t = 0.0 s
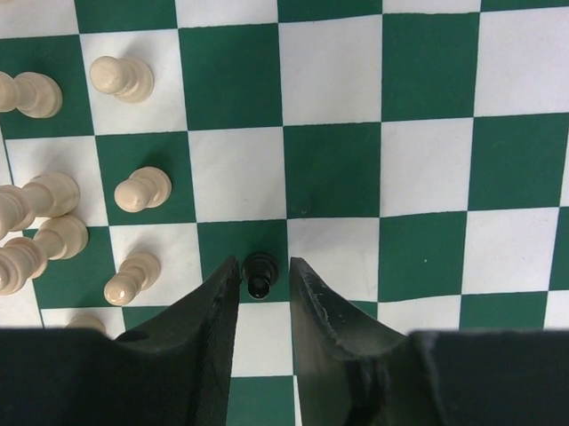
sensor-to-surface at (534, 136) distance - 6 inches
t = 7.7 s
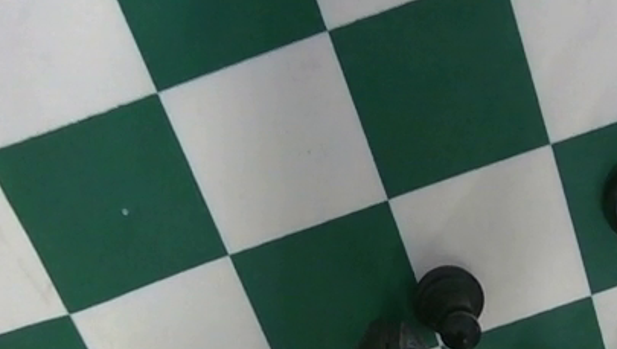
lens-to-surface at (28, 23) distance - 6 inches
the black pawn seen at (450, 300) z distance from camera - 6 inches
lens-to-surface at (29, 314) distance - 6 inches
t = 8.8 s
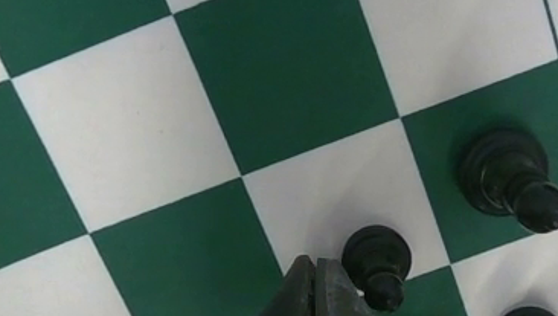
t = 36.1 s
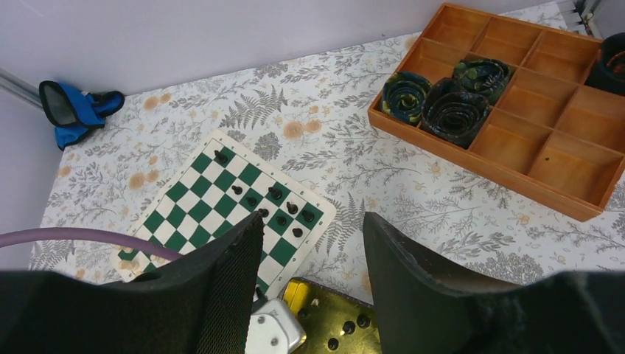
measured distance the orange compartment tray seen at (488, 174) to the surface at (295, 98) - 15 inches
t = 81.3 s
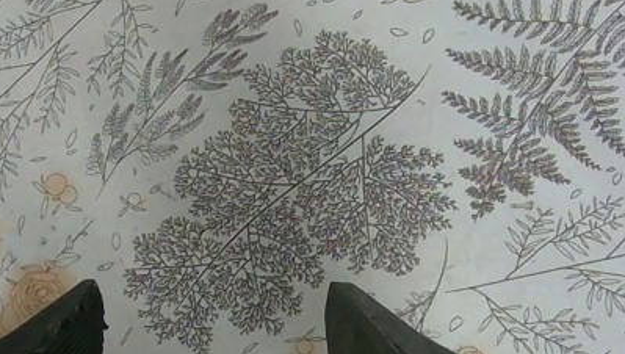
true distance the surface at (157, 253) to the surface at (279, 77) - 4 inches
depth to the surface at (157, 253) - 11 inches
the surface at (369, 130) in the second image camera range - 6 inches
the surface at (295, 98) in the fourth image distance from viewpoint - 26 inches
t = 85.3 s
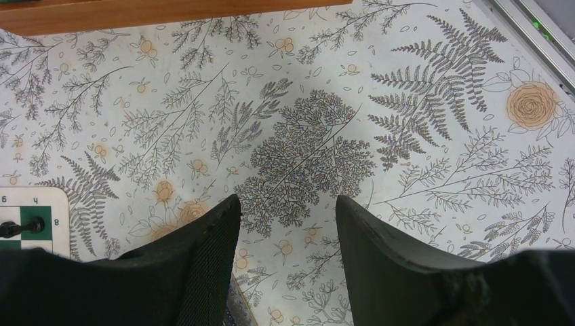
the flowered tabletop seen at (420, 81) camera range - 11 inches
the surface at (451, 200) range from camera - 11 inches
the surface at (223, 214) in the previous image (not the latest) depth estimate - 11 inches
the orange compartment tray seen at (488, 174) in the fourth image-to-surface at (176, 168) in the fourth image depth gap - 7 inches
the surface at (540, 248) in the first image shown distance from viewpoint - 6 inches
